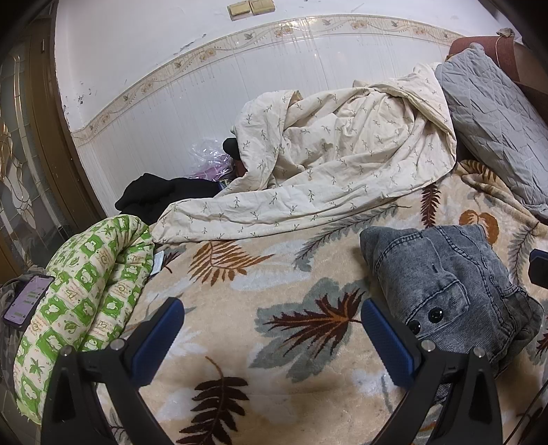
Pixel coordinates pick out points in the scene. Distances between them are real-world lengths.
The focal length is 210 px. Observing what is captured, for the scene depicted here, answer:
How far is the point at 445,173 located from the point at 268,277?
0.49m

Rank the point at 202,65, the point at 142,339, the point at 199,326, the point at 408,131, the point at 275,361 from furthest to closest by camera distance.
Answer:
1. the point at 202,65
2. the point at 408,131
3. the point at 199,326
4. the point at 275,361
5. the point at 142,339

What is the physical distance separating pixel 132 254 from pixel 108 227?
8.1 centimetres

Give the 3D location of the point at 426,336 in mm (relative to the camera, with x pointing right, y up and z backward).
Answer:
(134, -96, -131)

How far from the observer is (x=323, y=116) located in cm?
48.9

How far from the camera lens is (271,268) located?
33.5 cm

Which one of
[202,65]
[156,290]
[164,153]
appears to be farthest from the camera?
[164,153]

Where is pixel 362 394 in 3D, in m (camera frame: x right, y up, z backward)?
(0.086, -0.162, -0.140)

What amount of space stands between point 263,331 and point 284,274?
101 millimetres

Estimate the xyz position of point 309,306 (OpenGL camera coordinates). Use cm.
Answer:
(4.5, -10.7, -25.6)

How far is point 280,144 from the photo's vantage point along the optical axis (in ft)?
1.53

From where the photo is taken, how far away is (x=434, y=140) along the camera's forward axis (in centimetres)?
40.9

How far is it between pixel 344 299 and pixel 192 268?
27.9 centimetres

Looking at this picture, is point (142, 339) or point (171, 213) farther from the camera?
point (171, 213)

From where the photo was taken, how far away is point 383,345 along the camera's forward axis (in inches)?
3.02

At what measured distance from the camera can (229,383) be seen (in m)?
0.18

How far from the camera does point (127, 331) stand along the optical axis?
26.6 cm

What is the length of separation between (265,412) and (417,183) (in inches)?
19.54

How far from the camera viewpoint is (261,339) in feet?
0.75

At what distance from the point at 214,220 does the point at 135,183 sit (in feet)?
1.59

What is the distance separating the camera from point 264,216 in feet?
1.40

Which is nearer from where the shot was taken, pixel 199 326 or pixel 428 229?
pixel 428 229

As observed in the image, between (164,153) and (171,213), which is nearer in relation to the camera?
(171,213)
